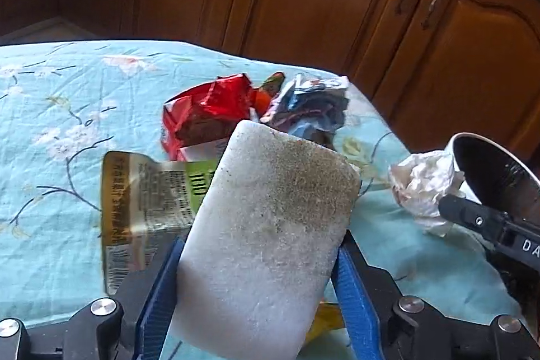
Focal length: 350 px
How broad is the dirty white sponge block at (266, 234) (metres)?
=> 0.047
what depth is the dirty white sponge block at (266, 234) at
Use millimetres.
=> 109
